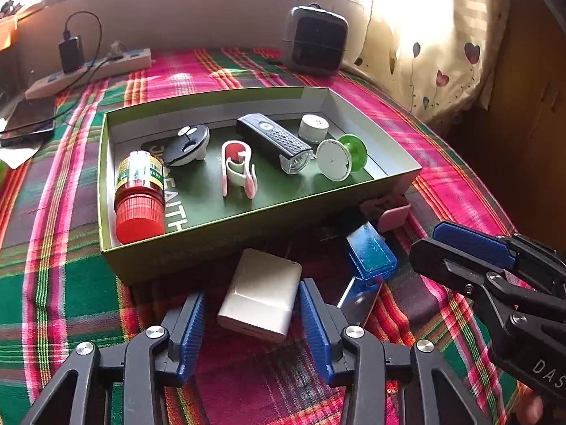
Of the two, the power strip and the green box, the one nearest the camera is the green box.
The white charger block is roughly 3 cm across.
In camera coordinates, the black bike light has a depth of 18 cm.
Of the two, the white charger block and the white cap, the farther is the white cap.
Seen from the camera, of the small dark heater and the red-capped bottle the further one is the small dark heater.
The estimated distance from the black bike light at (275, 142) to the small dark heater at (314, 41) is 31 cm.
